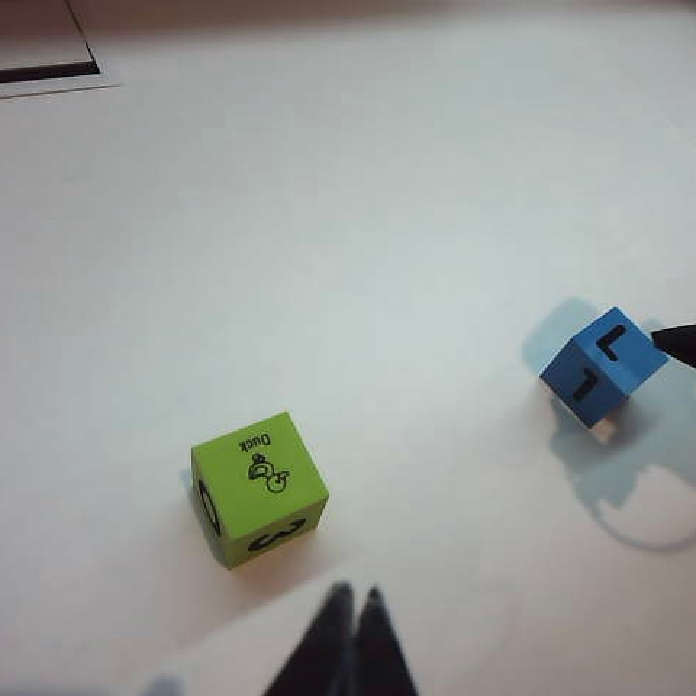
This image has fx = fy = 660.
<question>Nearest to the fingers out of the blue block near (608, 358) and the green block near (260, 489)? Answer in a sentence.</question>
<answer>The green block, it's closer.</answer>
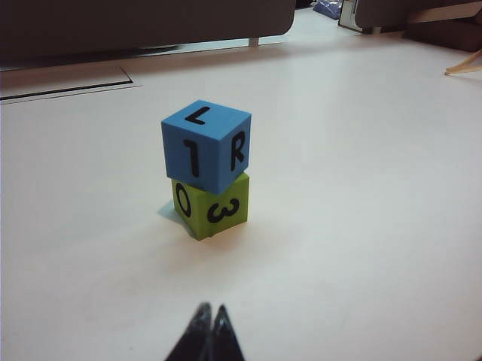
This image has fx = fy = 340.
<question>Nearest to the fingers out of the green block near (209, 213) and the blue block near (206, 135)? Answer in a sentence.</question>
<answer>The blue block, it's closer.</answer>
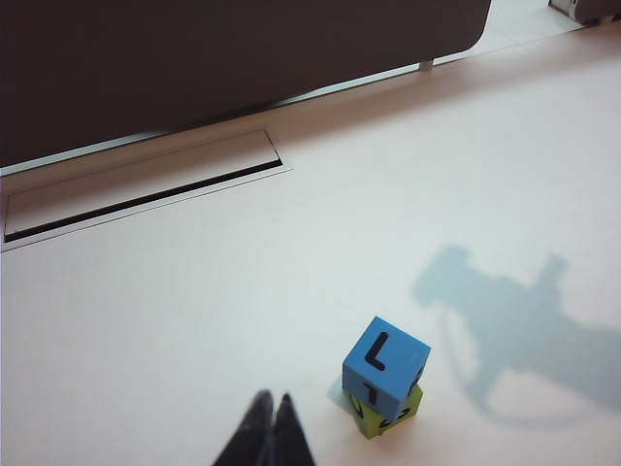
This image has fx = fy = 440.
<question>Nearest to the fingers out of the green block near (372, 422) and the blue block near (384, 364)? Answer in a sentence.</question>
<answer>The blue block, it's closer.</answer>
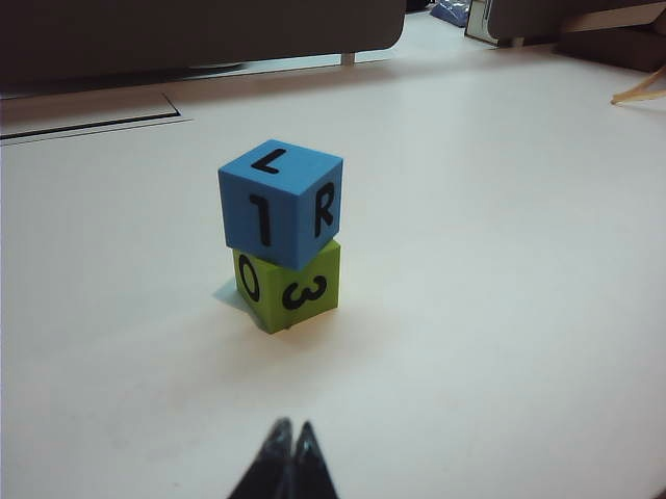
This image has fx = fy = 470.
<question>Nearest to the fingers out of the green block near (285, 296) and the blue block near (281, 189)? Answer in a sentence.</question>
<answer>The blue block, it's closer.</answer>
